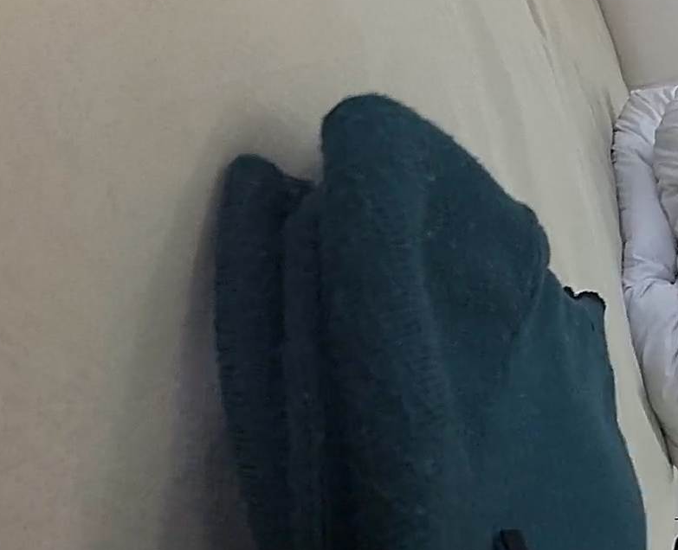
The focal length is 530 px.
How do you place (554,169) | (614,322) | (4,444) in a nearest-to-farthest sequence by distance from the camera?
(4,444), (554,169), (614,322)

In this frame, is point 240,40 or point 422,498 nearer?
point 422,498

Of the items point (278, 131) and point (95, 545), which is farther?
point (278, 131)

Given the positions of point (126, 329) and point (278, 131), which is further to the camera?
point (278, 131)

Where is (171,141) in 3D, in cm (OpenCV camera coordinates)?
(-3.1, -2.6, 9.3)

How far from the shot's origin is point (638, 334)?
0.612 meters

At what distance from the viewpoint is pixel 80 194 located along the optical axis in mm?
76

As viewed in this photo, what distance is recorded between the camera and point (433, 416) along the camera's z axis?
0.079 meters

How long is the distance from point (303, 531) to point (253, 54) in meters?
0.100

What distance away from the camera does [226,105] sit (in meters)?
0.106

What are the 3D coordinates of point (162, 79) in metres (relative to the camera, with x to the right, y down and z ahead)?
(-0.034, -0.038, 0.093)

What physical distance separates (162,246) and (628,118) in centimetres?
103.1

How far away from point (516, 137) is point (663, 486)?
0.755m

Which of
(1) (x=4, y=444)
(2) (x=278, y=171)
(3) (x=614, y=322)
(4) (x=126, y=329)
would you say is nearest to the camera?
(1) (x=4, y=444)

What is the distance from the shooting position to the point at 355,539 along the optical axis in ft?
0.239

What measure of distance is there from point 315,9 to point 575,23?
83.5 centimetres

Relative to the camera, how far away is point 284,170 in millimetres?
118

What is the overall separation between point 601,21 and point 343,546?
154.1 cm

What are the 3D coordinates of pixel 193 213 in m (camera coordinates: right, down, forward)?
(-0.027, -0.012, 0.095)

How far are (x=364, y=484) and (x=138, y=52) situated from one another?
8.6cm

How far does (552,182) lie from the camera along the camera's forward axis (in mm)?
336

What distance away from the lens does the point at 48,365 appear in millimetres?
67

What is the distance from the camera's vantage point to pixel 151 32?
92mm
